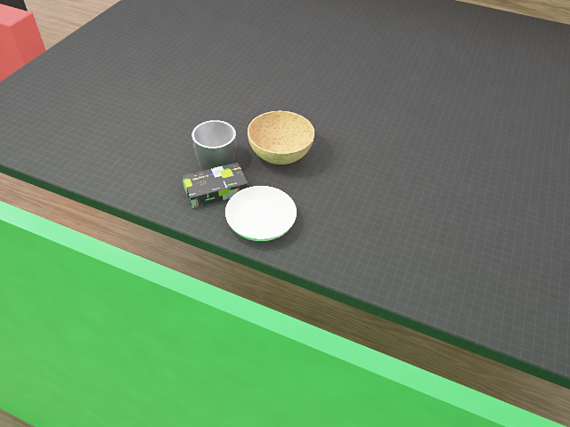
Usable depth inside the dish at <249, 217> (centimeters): 2.2
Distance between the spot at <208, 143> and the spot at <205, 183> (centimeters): 12.8
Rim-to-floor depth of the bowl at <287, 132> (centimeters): 6.0
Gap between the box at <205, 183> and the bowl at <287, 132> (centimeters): 4.1
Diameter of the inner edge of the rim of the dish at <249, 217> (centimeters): 12.7
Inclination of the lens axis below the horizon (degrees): 48
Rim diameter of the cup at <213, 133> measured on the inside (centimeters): 7.8
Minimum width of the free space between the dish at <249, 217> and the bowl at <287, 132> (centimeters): 5.9
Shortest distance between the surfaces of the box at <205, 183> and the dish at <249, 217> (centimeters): 0.6
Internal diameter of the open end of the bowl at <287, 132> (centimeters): 13.1
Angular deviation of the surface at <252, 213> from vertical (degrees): 90
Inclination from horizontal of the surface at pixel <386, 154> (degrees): 0
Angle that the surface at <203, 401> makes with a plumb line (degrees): 0
